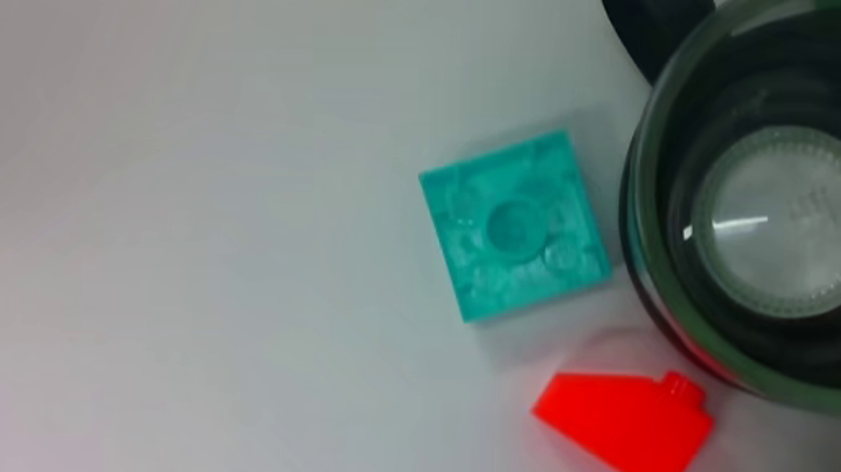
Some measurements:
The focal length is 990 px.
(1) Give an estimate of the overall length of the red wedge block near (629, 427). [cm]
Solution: 3
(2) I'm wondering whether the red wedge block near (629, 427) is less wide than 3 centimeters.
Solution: Yes.
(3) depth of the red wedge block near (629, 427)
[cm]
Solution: 20
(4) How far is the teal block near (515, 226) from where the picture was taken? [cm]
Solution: 21
